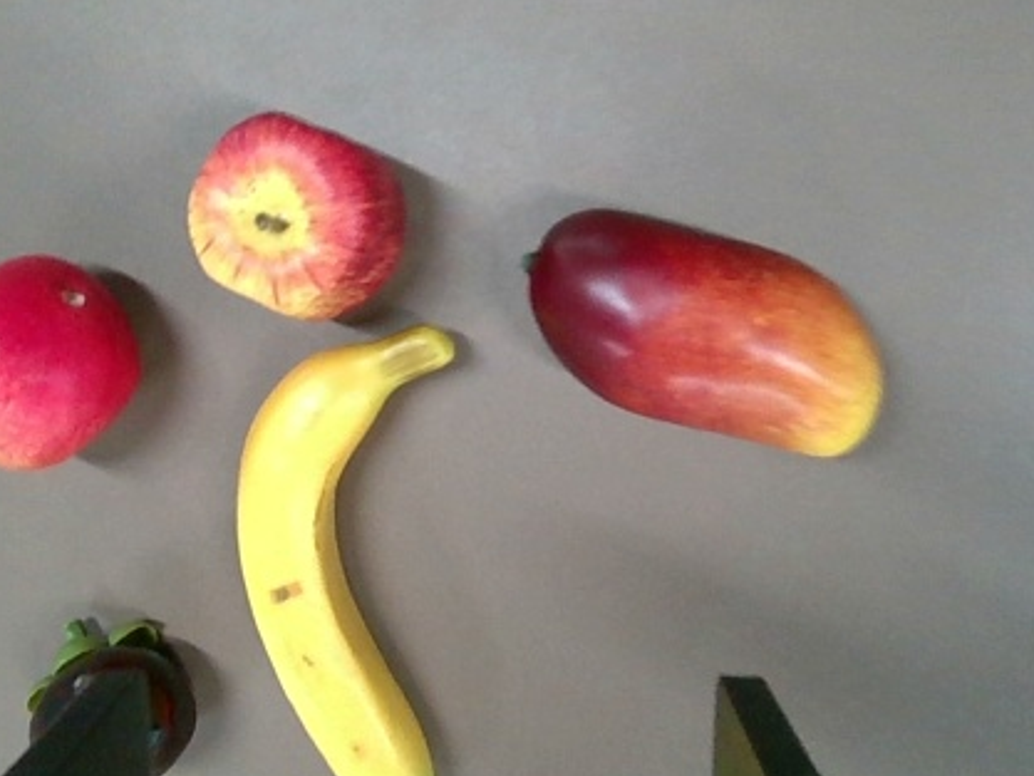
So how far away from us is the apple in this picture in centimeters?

30.8 cm

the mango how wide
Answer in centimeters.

6.1 cm

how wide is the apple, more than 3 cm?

yes

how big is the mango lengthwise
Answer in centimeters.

11.8 cm

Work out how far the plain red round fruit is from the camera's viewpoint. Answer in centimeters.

33.2 cm

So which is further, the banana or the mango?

the banana

